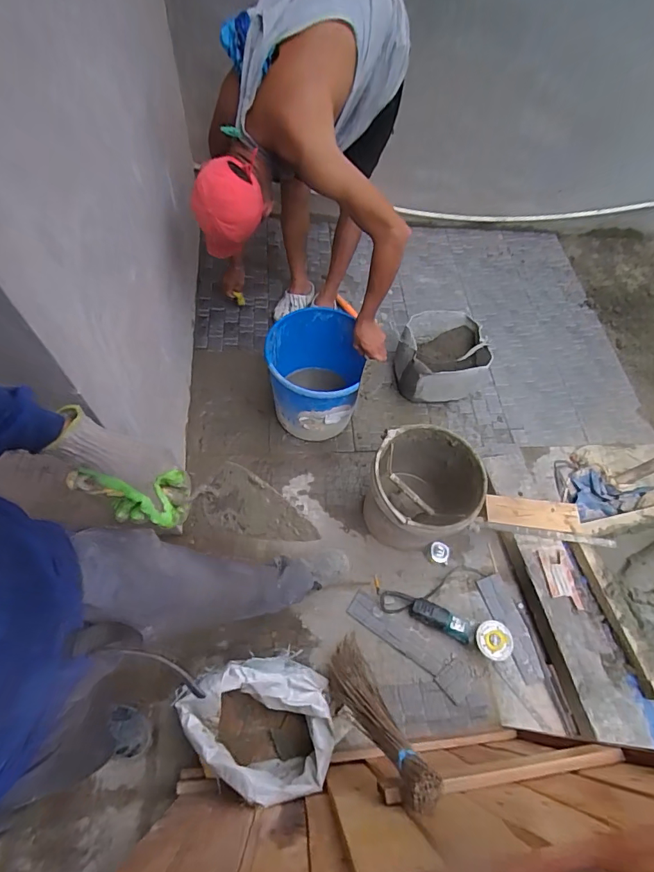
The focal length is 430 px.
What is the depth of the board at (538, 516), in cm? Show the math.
Endpoints: (484, 508), (579, 519)
Real size ~ 29.4 cm
Size in the image = sqrt((579 - 484)**2 + (519 - 508)**2) = 96 px
Distance from the camera = focal length * real size / size in the image = 430 * 29.4 / 96 = 131.7 cm
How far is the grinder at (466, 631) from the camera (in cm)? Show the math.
Endpoints: (414, 600), (512, 653)
Real size ~ 31.7 cm
Size in the image = sqrt((512 - 414)**2 + (653 - 600)**2) = 111 px
Distance from the camera = focal length * real size / size in the image = 430 * 31.7 / 111 = 122.8 cm
